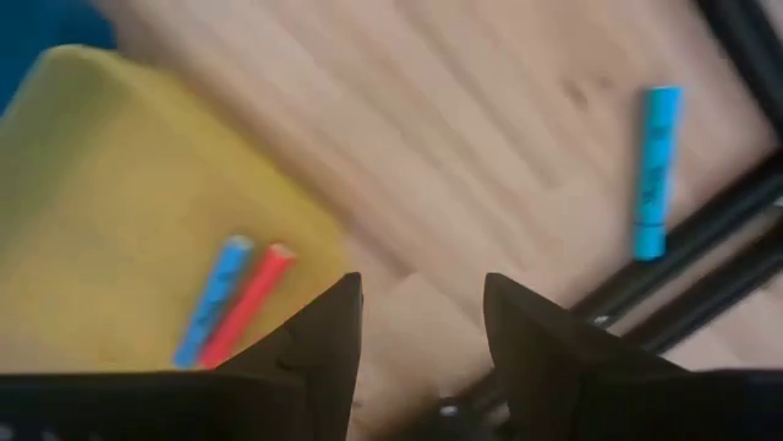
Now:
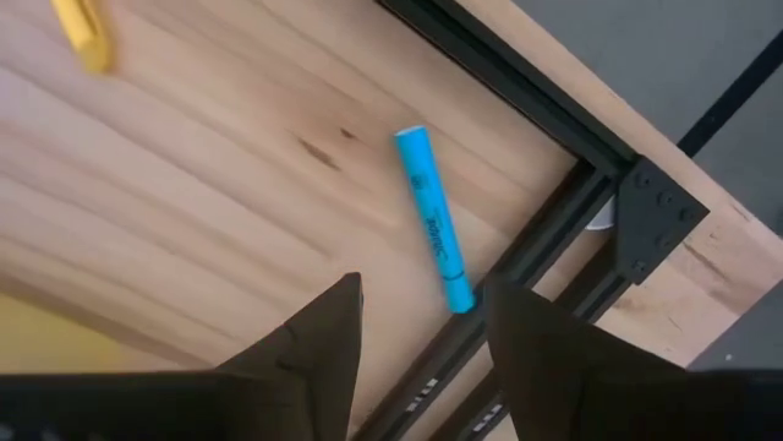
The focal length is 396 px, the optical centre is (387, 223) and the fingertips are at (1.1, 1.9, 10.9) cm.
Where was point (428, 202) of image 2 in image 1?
[661, 152]
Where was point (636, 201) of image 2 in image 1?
out of view
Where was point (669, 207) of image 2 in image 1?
out of view
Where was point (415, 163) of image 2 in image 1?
[661, 116]
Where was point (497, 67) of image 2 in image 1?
[766, 45]
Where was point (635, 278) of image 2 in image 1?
out of view
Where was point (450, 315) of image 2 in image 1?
[630, 261]
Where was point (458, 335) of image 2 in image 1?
[638, 279]
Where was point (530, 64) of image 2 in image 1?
out of view
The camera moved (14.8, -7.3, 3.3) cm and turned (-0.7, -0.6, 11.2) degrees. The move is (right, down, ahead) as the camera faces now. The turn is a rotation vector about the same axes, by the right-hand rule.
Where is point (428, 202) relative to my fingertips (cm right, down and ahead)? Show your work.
In image 1: (661, 152)
Lens distortion: small
Without the rotation = (661, 152) rotated by (0.7, 0.6, -11.2) degrees = (648, 94)
Shift in x = 648 − 428 = 220 px
Pixels from centre = 648 − 387 = 261 px
Depth = (focal length × move right − pixels from centre × move ahead) ÷ shift = (396 × 14.8 − 261 × 3.3) ÷ 220 = (5860.8 − 861.3) ÷ 220 = 4999.5 ÷ 220 = 22.7 cm
Right of the camera = (x − centre x) × depth ÷ focal length = (428 − 387) × 22.7 ÷ 396 = 2.4 cm
Down from the camera = (y − centre y) × depth ÷ focal length = (202 − 223) × 22.7 ÷ 396 = -1.2 cm
Offset = (right, down, depth) − fingertips = (2.4, -1.2, 22.7) − (1.1, 1.9, 10.9) = (1.3, -3.1, 11.8) cm
Between the fingers? no
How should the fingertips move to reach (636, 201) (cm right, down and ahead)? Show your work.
In image 1: out of view, so can't triangulate
Depth ≈ 22.7 cm
Right of the camera ≈ 14.5 cm
Down from the camera ≈ -1.3 cm
Offset = (right, down, depth) − fingertips = (14.5, -1.3, 22.7) − (1.1, 1.9, 10.9) = (13.4, -3.2, 11.8) cm
Between the fingers? no
